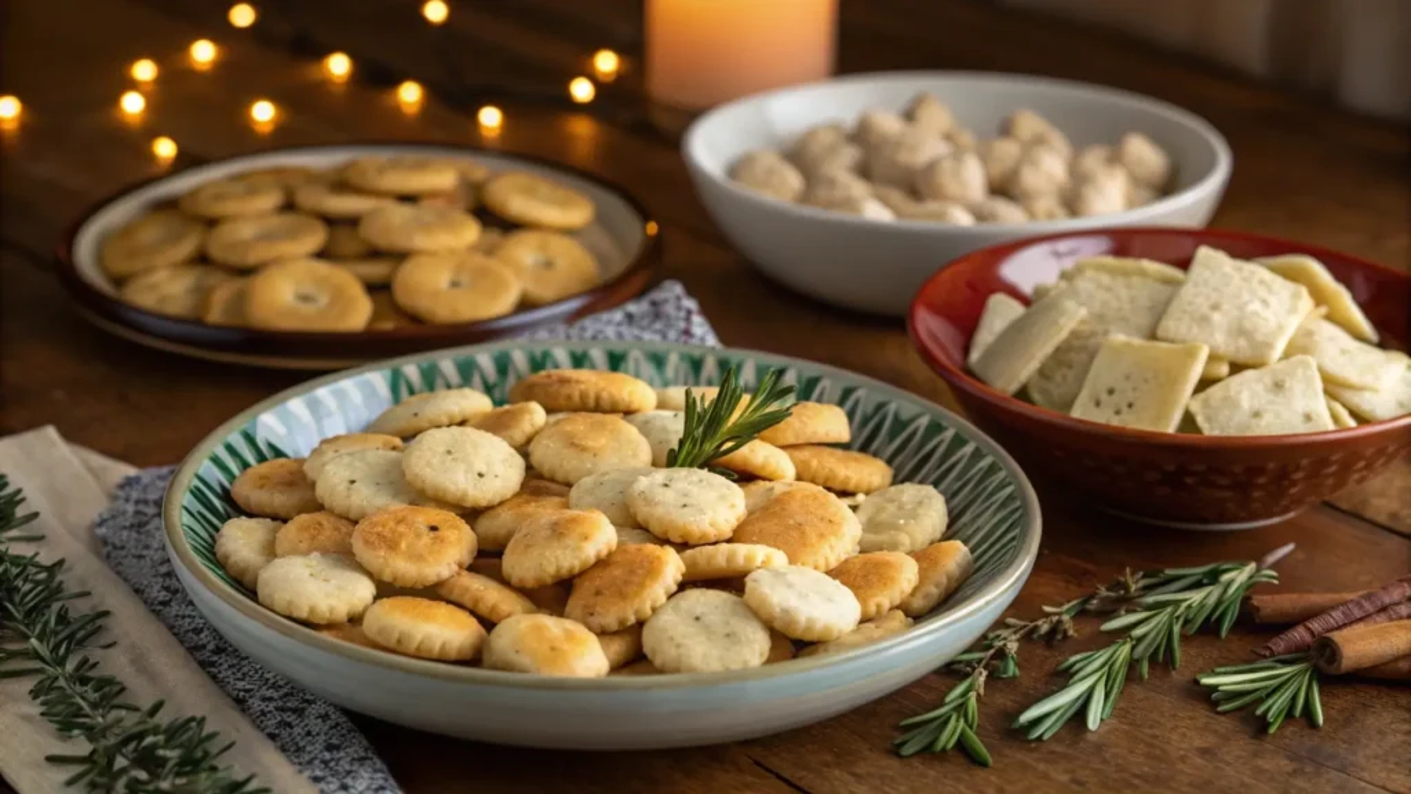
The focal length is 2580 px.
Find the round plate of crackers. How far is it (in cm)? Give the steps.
Position in the image: (600, 541)
Edge pixels: (170, 541), (1038, 547)
Apparent size = sqrt((1038 - 170)**2 + (547 - 541)**2) = 868 px
True size ~ 27.3 cm
Distance from the camera = focal length * true size / apparent size = 2580 * 27.3 / 868 = 81.1 cm
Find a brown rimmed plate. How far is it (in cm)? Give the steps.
Position in the image: (338, 350)
Edge pixels: (66, 283), (659, 248)
Apparent size = sqrt((659 - 66)**2 + (283 - 248)**2) = 594 px
True size ~ 26.1 cm
Distance from the camera = focal length * true size / apparent size = 2580 * 26.1 / 594 = 113.4 cm
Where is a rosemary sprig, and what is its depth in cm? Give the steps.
Position in the image: (724, 422)
Edge pixels: (666, 459), (791, 386)
Apparent size = sqrt((791 - 666)**2 + (459 - 386)**2) = 145 px
True size ~ 4.8 cm
Distance from the camera = focal length * true size / apparent size = 2580 * 4.8 / 145 = 85.4 cm
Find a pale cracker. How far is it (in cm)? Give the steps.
Position in the image: (1235, 309)
Edge pixels: (1171, 301), (1302, 317)
Apparent size = sqrt((1302 - 1171)**2 + (317 - 301)**2) = 132 px
True size ~ 4.8 cm
Distance from the camera = focal length * true size / apparent size = 2580 * 4.8 / 132 = 93.8 cm
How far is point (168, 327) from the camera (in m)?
1.086
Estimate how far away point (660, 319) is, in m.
1.110
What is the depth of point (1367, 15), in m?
1.531
